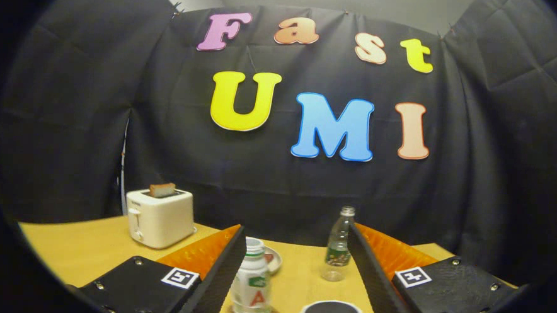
1. What's the camera's distance to the white toaster located at (159, 218)?
1) 103 mm 2) 167 mm 3) 271 mm 4) 439 mm
4
2. what is distance between the spot at (293, 130) and the white toaster located at (159, 218)
1) 616 mm 2) 437 mm 3) 310 mm
1
3. Tell me how far into the scene the spot at (432, 248) sits, measured from the camera.
1) 485 mm 2) 330 mm 3) 1051 mm 4) 714 mm
1
4. At what distance from the camera does the spot at (179, 29) appear?
1) 309 mm 2) 1590 mm 3) 534 mm 4) 922 mm
4
5. Find which of the spot at (303, 248) and the spot at (169, 208) lies farther from the camera.
1) the spot at (169, 208) 2) the spot at (303, 248)
2
6. Please report the distance between the lens and the spot at (237, 169).
1) 833 mm 2) 391 mm
1
